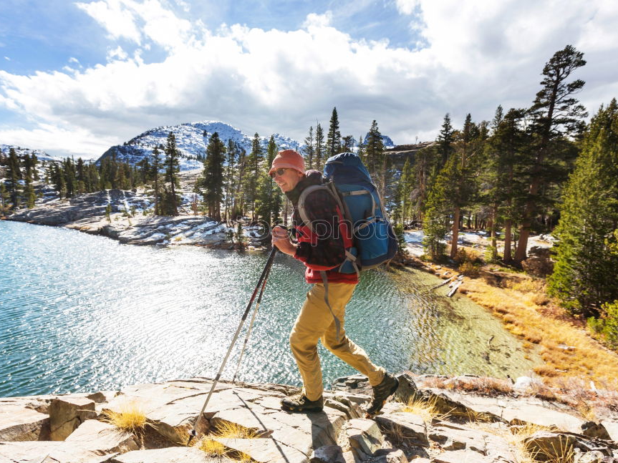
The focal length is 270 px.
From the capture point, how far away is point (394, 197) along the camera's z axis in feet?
220

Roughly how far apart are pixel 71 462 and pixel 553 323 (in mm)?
21023

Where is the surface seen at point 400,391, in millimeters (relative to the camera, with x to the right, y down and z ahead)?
(2095, 3685, 6245)

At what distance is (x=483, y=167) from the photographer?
1185 inches

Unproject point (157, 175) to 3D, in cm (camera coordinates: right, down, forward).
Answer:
(-3206, -1185, 5631)

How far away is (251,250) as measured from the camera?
37.6 metres

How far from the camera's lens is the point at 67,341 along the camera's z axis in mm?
12238

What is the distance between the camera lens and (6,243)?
110 ft

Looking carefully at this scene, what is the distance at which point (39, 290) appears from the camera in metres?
18.4

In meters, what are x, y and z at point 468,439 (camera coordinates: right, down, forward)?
(2.41, 3.16, 4.14)

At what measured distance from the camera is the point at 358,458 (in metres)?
3.33

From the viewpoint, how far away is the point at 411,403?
5.60m

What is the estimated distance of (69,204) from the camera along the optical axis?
68220 millimetres

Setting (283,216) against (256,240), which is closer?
(256,240)

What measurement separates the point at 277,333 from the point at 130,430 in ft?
34.8

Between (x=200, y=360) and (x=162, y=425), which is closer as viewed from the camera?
(x=162, y=425)

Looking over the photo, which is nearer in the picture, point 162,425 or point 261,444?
point 261,444

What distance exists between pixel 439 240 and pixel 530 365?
21.7m

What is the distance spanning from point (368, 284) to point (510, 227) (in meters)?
15.5

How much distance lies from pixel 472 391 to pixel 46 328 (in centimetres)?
1849

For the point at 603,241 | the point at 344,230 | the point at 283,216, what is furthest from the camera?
the point at 283,216

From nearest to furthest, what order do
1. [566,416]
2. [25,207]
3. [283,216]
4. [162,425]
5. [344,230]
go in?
[344,230] < [162,425] < [566,416] < [283,216] < [25,207]

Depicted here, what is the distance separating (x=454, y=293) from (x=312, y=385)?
2170cm
